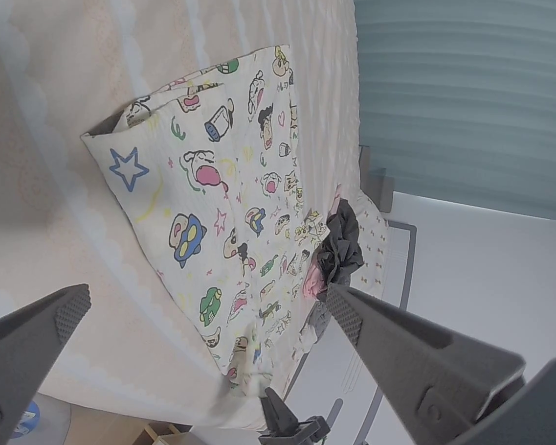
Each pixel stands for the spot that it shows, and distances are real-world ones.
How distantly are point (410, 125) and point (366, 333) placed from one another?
70.04 inches

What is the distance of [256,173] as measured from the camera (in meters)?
0.33

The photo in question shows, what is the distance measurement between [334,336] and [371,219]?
0.70m

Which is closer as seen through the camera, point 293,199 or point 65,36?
point 65,36

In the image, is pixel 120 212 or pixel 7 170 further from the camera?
pixel 120 212

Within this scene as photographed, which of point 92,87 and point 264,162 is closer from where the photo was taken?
point 92,87

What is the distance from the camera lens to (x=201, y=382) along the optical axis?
1.172 feet

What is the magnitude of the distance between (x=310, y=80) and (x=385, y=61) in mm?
1128

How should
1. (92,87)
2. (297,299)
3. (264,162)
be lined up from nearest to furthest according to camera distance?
1. (92,87)
2. (264,162)
3. (297,299)

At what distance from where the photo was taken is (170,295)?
0.760ft

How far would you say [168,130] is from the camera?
162mm

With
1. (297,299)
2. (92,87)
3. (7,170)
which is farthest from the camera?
(297,299)

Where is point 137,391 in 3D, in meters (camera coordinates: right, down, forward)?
(-0.136, 0.192, 0.229)

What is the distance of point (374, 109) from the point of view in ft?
5.02

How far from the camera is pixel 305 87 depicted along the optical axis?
45.0 cm

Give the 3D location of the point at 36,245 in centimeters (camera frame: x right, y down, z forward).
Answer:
(-13.4, 2.2, 10.5)

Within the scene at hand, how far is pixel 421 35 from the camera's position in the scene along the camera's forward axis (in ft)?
3.48

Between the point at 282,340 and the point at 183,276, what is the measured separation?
0.64 metres

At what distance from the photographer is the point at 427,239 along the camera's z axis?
1717mm

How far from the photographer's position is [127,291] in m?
0.18

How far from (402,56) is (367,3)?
0.35m

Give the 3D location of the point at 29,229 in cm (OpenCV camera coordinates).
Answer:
(-13.4, 1.2, 9.8)
